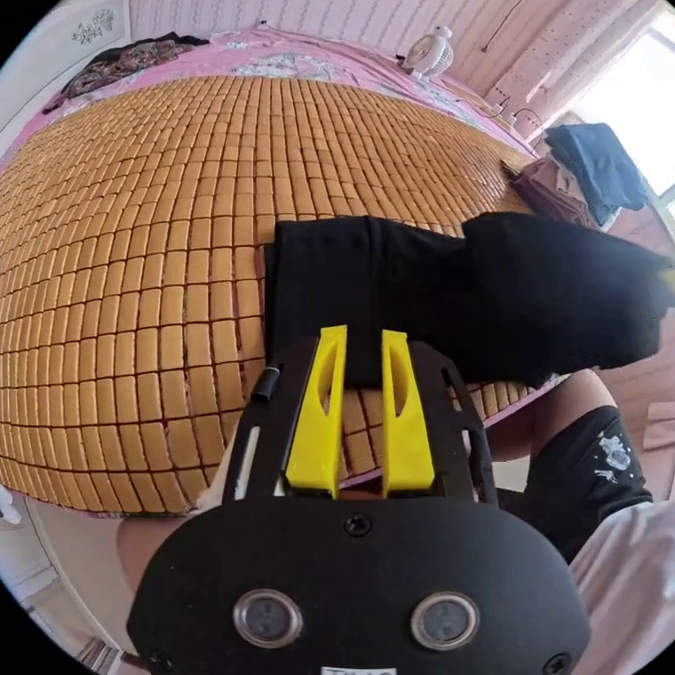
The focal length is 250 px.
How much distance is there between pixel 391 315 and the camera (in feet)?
0.878

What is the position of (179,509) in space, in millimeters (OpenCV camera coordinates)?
(-152, 160, 177)

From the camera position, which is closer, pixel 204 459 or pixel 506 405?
pixel 204 459

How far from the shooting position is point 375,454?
23.0 centimetres

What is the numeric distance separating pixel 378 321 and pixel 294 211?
18.3cm

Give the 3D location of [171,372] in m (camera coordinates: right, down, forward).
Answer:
(-0.158, 0.034, 0.210)

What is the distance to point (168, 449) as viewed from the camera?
18.8 centimetres

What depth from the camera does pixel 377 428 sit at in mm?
239

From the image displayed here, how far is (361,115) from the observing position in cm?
45.3

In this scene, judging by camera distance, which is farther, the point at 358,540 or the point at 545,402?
the point at 545,402

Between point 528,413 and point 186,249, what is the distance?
74.3cm

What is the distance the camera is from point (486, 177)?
0.511 metres

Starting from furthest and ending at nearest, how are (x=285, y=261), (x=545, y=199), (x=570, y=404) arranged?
(x=545, y=199) > (x=570, y=404) > (x=285, y=261)

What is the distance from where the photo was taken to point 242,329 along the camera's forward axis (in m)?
0.241

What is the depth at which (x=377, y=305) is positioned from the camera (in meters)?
0.268

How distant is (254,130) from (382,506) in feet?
1.752

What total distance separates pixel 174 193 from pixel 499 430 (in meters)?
0.861

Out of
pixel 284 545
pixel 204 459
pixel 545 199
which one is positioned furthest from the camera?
pixel 545 199

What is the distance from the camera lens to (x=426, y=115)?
56.6cm

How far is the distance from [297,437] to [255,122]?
541 mm

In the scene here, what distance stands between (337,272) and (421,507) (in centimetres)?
24.8

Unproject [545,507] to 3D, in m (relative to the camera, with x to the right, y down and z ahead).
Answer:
(0.328, 0.286, 0.257)
